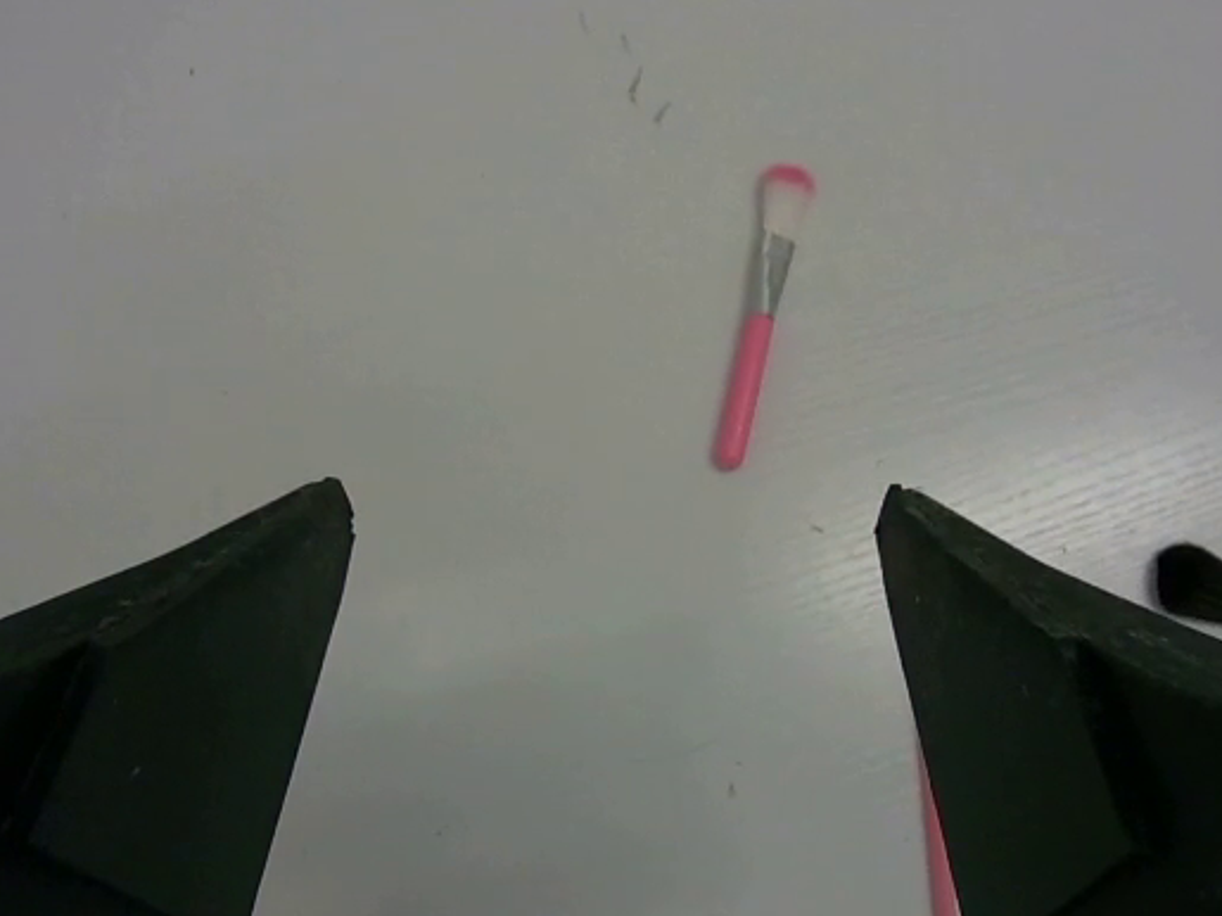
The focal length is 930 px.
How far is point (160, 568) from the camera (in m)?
0.105
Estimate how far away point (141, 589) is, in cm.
9.8
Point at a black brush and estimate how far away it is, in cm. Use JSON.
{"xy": [1197, 582], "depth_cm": 31.8}
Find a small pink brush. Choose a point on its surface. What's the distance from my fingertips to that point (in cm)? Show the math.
Where the fingertips would meet: at (611, 503), depth ≈ 14.9 cm
Small pink brush: at (784, 191), depth ≈ 37.0 cm
Ahead = object depth − fingertip depth = 37.0 − 14.9 = 22.1 cm
Right of the fingertips ≈ 5.8 cm
Down from the fingertips ≈ -9.7 cm
Straight-line distance = √(ahead² + right² + down²) = √(22.1² + 5.8² + (-9.7)²) = 24.8 cm
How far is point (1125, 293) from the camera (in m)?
0.354
